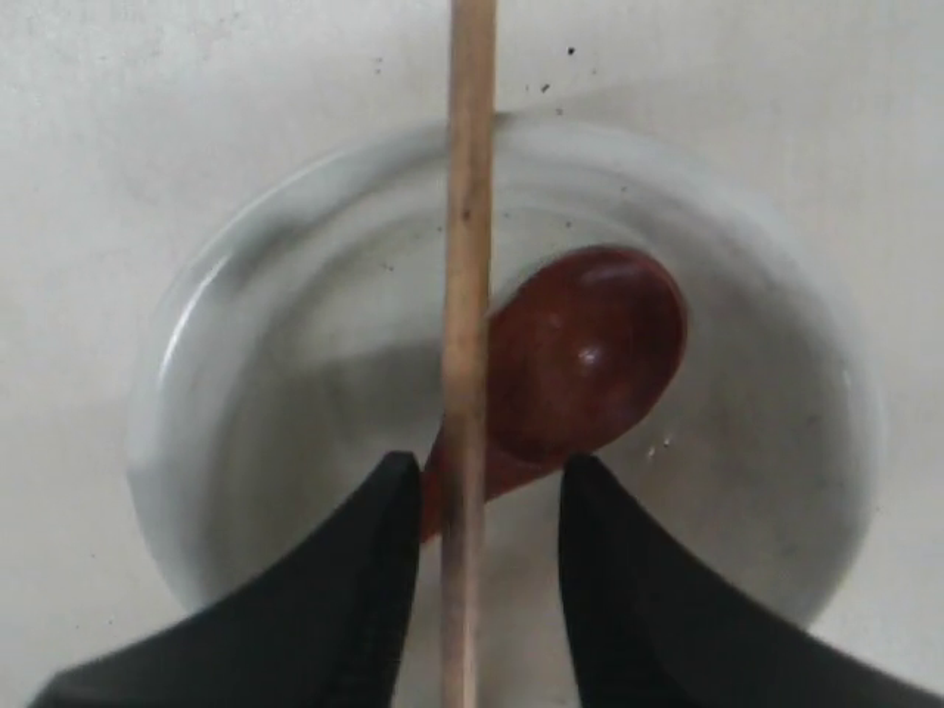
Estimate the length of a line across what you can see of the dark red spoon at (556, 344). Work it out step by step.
Real size ~ 3.9 cm
Endpoints: (526, 283), (606, 443)
Size in pixels = sqrt((606 - 526)**2 + (443 - 283)**2) = 179 px
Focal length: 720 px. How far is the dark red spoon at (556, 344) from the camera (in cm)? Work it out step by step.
Distance = focal length * real size / size in pixels = 720 * 3.9 / 179 = 15.7 cm
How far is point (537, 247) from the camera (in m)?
0.160
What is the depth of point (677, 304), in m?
0.151
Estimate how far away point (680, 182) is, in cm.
10.8
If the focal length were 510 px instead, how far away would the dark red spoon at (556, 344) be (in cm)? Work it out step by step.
Distance = focal length * real size / size in pixels = 510 * 3.9 / 179 = 11.1 cm
